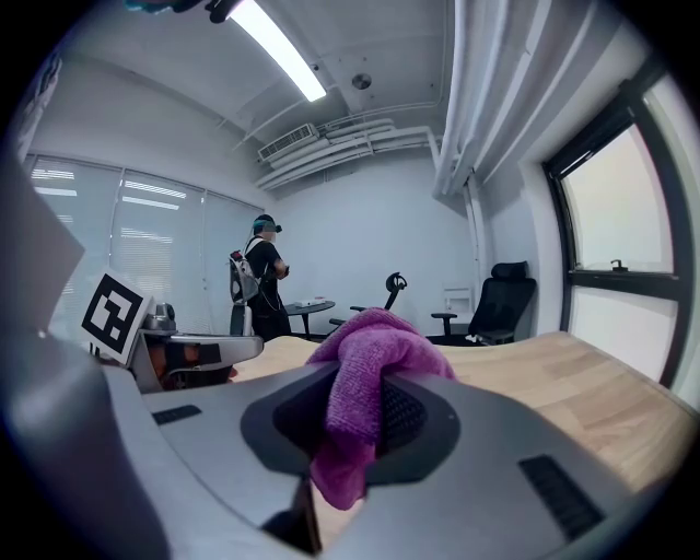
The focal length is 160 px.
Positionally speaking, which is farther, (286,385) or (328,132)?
(328,132)

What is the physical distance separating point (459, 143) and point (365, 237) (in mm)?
1708

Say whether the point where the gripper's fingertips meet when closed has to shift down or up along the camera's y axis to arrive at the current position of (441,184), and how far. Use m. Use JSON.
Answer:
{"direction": "up", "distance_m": 1.165}

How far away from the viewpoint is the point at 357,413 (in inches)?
2.76

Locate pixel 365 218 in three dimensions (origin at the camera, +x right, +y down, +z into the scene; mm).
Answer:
(179, -883, 2247)

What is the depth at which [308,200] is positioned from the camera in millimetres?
2540

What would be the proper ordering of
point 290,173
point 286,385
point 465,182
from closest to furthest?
point 286,385 < point 465,182 < point 290,173

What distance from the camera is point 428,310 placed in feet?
6.640

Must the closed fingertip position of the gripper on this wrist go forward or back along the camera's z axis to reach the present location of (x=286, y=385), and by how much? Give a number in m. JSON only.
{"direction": "back", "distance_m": 0.040}

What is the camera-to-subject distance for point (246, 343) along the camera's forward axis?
141 mm

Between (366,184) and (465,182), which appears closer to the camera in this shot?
(465,182)

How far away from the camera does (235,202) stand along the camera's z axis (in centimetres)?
204.6

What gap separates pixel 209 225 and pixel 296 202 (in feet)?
4.700

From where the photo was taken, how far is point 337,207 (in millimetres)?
2378

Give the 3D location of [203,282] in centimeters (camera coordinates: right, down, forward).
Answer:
(-188.3, 2.9, 166.2)

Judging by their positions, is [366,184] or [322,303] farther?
[366,184]

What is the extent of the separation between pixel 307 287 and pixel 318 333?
2.452ft

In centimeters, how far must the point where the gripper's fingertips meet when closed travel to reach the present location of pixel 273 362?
60.6

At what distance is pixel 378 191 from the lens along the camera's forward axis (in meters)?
2.173

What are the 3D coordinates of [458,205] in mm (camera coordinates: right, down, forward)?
(1381, -988, 1834)

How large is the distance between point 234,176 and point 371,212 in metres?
2.178

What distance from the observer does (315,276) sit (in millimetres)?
2504

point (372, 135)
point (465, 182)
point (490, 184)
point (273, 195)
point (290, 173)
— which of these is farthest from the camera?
point (273, 195)

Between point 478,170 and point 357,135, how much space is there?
4.995 ft

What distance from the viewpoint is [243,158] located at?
201.4 cm

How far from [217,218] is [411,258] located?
2.707 metres

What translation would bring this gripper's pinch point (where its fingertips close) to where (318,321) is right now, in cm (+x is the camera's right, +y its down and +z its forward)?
(-52.8, 57.8, 238.6)
